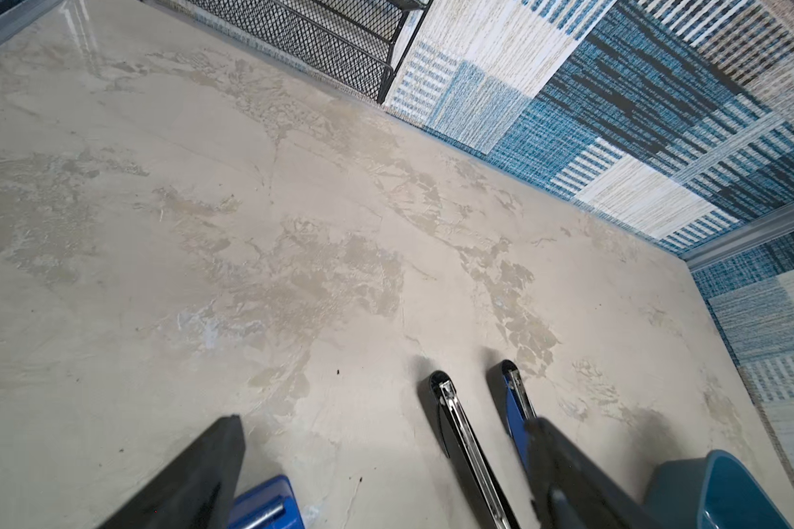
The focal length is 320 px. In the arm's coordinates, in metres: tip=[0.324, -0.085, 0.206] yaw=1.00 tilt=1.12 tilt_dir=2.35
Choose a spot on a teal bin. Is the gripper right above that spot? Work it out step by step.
Teal bin: pixel (692, 506)
Where the gripper would land: (272, 471)
Gap right in the picture ≈ 0.387 m
Gap up in the picture ≈ -0.026 m
Picture right, in the arm's axes = (cos(yaw), sin(yaw)) = (cos(1.00), sin(1.00)) = (0.540, 0.841)
Picture up, in the arm's axes = (-sin(yaw), cos(yaw)) = (-0.841, 0.540)
Move = gap right × picture right + gap up × picture up = 0.387 × (0.540, 0.841) + (-0.026) × (-0.841, 0.540) = (0.231, 0.311) m
New position = tip + move = (0.324, -0.085) + (0.231, 0.311) = (0.555, 0.226) m
Distance to move = √(0.231² + 0.311²) = 0.387 m
Lined up (within 0.02 m)? 0.387 ≥ 0.02, so no
